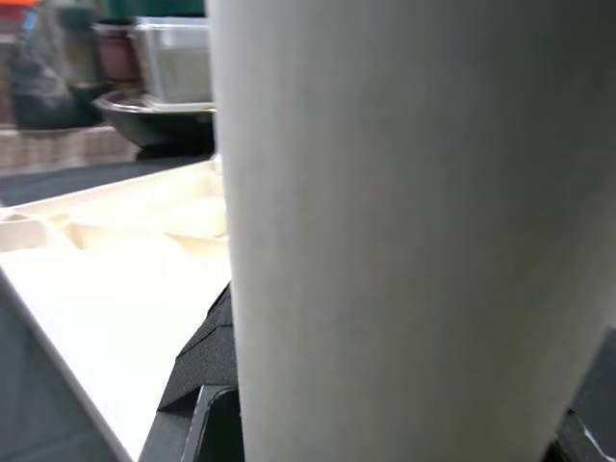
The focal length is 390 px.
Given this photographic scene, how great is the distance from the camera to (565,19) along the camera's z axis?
3.9cm

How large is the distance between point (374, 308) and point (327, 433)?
1.00 inches

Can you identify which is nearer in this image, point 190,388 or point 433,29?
point 433,29

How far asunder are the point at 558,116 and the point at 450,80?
0.01 meters

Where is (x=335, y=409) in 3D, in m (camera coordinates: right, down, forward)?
(0.004, 0.028, 0.061)

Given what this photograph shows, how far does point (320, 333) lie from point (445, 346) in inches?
0.68

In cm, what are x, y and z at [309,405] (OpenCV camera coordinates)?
(0.0, 2.8, 6.2)

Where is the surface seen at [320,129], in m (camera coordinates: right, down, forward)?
(0.002, -0.012, 0.046)

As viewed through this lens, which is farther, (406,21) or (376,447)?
(376,447)

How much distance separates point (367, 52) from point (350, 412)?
51mm

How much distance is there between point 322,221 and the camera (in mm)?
50

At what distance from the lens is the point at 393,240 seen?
0.05m

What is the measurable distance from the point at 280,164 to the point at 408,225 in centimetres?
1.8

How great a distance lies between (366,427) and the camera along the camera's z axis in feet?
0.20

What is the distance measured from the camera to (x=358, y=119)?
0.04m

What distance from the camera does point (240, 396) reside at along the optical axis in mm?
67

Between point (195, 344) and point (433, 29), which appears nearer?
point (433, 29)

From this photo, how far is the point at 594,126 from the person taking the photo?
43mm

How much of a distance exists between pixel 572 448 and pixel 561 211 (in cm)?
4.3

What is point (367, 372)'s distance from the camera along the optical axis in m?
0.06

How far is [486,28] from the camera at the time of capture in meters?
0.04
